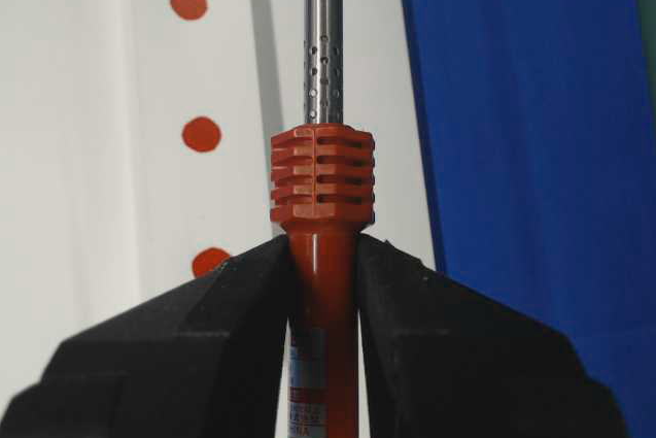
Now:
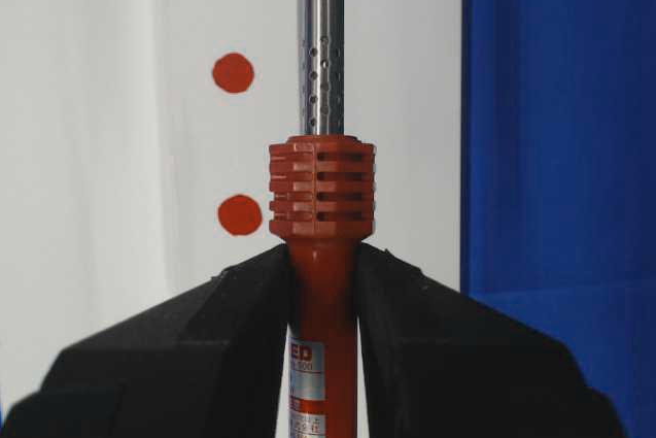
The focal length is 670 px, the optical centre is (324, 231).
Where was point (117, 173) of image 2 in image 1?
[91, 230]
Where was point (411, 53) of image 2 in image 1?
[367, 116]
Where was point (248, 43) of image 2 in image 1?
[215, 108]
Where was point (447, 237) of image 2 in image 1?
hidden
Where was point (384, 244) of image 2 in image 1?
hidden
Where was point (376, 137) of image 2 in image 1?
hidden
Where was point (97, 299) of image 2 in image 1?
hidden
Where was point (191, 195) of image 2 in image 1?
[162, 248]
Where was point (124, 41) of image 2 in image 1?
[101, 110]
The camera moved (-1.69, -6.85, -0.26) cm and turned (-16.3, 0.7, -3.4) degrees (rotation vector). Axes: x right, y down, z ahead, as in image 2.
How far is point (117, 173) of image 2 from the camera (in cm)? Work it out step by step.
Same point in image 1: (91, 230)
Lens distortion: small
With the camera's turn undone = (91, 230) rotated by (16.3, -0.7, 3.4) degrees = (77, 18)
Disparity in y = 18 - 173 = -155 px
Pixels from centre = 18 - 231 = -213 px
Depth = (focal length * move down - pixels from centre * move ahead) / disparity = (670 * (-6.85) - (-213) * (-0.26)) / (-155) = (-4589.5 - 55.38) / (-155) = -4644.88 / (-155) = 30.0 cm
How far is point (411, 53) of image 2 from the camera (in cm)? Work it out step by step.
Same point in image 1: (367, 116)
Lens distortion: small
With the camera's turn undone = (367, 116) rotated by (16.3, -0.7, 3.4) degrees = (376, -93)
Disparity in y = -93 - 53 = -146 px
Pixels from centre = -93 - 231 = -324 px
Depth = (focal length * move down - pixels from centre * move ahead) / disparity = (670 * (-6.85) - (-324) * (-0.26)) / (-146) = (-4589.5 - 84.24) / (-146) = -4673.74 / (-146) = 32.0 cm
